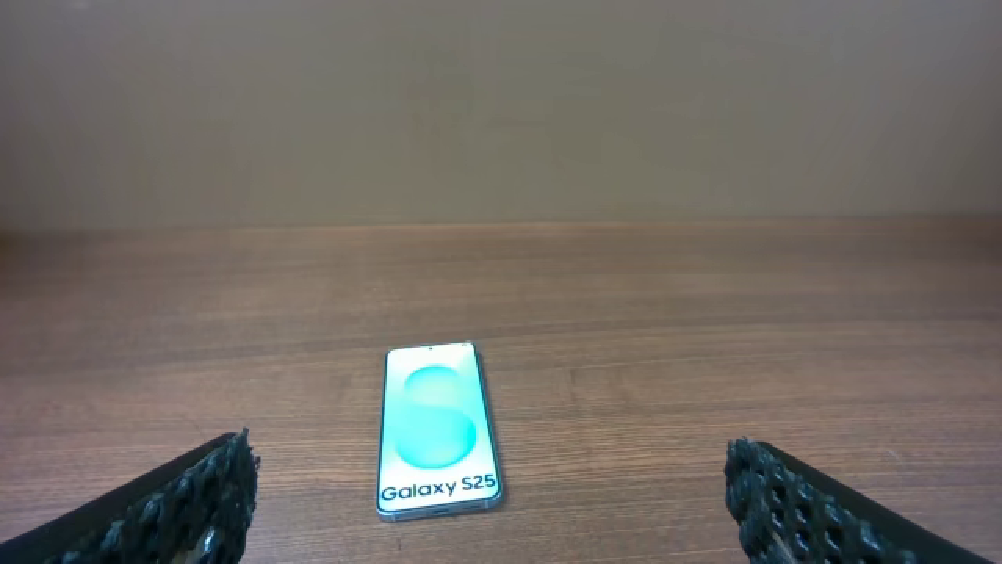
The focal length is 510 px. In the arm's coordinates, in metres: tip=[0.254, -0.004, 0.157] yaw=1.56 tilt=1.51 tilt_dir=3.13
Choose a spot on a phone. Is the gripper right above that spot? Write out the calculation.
Phone: pixel (440, 477)
Going straight down, the gripper lands: below the picture
Gap right in the picture ≈ -0.034 m
Gap up in the picture ≈ 0.130 m
Picture right, in the arm's axes = (cos(yaw), sin(yaw)) = (cos(1.56), sin(1.56)) = (0.011, 1.000)
Picture up, in the arm's axes = (-sin(yaw), cos(yaw)) = (-1.000, 0.011)
Move = gap right · picture right + gap up · picture up = -0.034 · (0.011, 1.000) + 0.130 · (-1.000, 0.011) = (-0.130, -0.033) m
Goal = tip + move = (0.254, -0.004) + (-0.130, -0.033) = (0.124, -0.037) m
Distance to move = √((-0.130)² + (-0.033)²) = 0.134 m
Lined up (within 0.02 m)? 0.134 ≥ 0.02, so no
